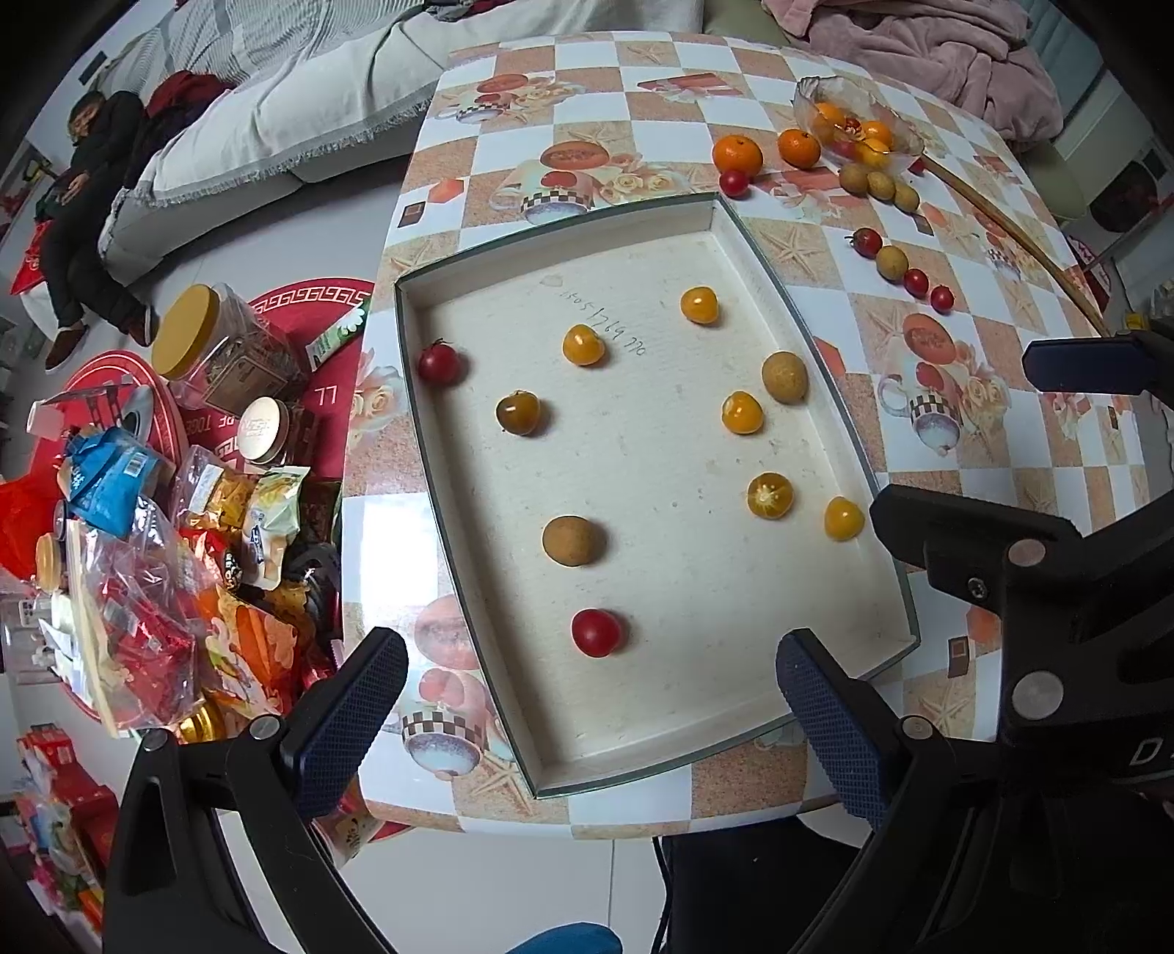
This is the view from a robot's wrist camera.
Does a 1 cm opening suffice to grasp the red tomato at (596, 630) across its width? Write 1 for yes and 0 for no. 0
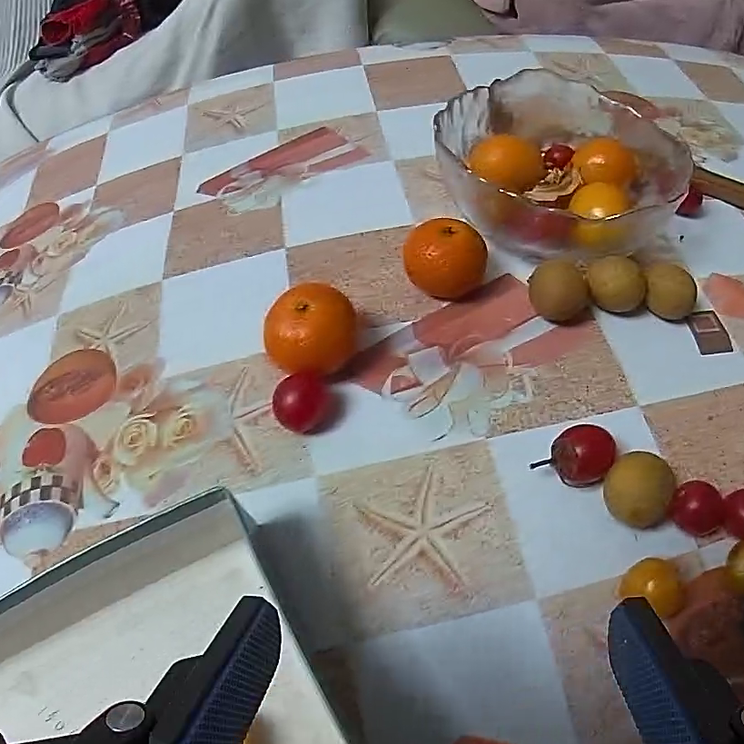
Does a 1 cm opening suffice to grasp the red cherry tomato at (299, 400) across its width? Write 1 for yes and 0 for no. 0
